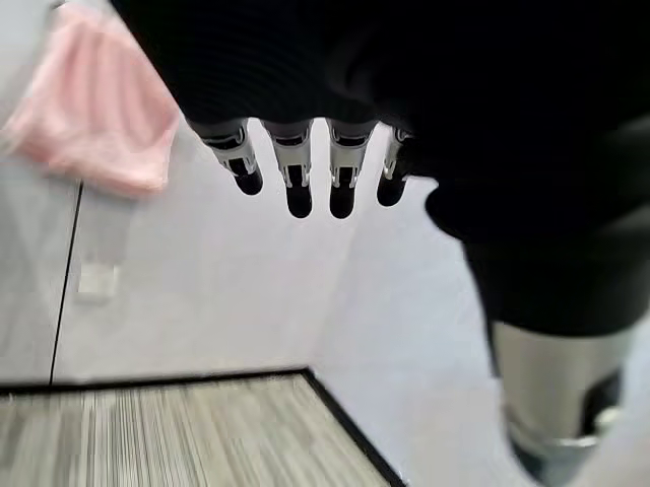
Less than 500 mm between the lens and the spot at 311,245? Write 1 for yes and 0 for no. 0
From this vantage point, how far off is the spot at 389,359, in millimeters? 910 mm.
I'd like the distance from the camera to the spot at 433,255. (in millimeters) 899 mm.
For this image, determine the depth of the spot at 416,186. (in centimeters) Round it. 101 cm.
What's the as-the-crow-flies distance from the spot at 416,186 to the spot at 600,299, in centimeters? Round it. 99 cm.
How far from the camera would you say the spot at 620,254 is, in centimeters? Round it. 6 cm.
